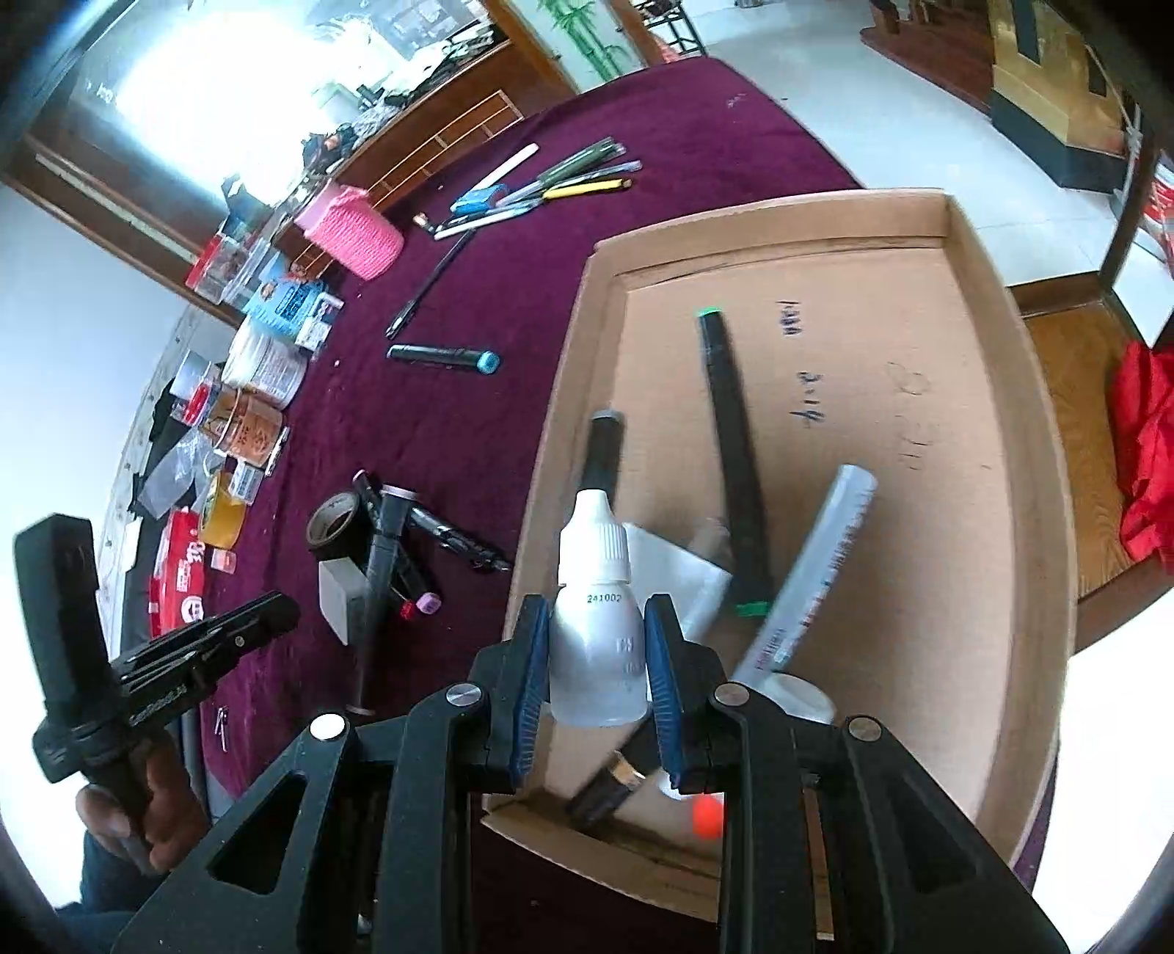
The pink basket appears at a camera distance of 39.9 cm.
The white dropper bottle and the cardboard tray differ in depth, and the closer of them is the white dropper bottle.
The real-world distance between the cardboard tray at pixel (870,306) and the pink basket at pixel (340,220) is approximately 53.9 cm.
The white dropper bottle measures 2.3 cm across.
